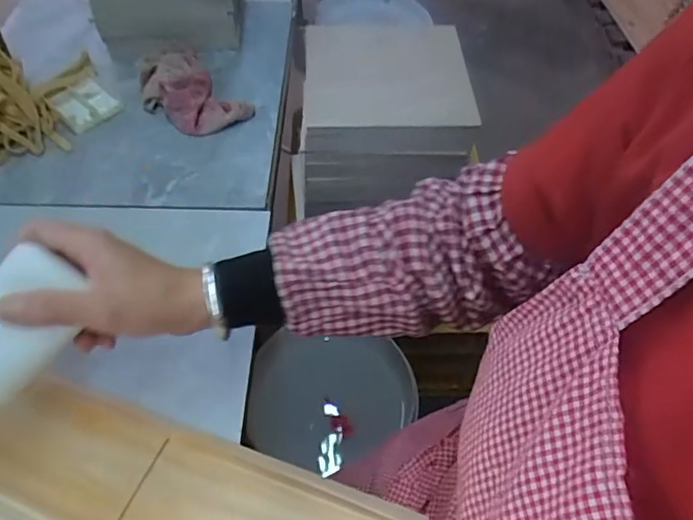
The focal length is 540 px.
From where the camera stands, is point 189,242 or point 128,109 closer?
point 189,242

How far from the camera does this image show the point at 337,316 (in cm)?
39.5

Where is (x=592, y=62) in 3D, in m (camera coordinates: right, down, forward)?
(0.799, -0.641, 1.741)

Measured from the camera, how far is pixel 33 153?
604mm

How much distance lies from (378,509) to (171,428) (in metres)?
0.17

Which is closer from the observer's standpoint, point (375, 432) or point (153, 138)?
point (153, 138)

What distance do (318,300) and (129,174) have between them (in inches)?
12.46

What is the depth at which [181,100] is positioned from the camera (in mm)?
619

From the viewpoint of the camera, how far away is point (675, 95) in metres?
0.21

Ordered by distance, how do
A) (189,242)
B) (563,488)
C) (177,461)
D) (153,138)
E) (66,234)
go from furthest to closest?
(153,138), (189,242), (177,461), (66,234), (563,488)

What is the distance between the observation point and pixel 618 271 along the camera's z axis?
214 millimetres

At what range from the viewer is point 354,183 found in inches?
25.39

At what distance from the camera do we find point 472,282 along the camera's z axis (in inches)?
14.32

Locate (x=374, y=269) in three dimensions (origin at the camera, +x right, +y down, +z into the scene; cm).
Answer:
(2.0, 0.7, 38.1)

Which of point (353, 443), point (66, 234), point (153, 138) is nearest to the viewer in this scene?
point (66, 234)

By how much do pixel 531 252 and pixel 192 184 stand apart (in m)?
0.38

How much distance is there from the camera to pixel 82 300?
0.34 metres

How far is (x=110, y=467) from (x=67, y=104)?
1.468ft

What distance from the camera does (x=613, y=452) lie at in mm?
186

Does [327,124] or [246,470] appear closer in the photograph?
[246,470]

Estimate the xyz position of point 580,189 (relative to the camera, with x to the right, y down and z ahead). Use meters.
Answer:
(0.123, -0.037, 0.281)

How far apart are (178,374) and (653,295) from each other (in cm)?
36.4

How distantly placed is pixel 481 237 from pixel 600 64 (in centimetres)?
170.0
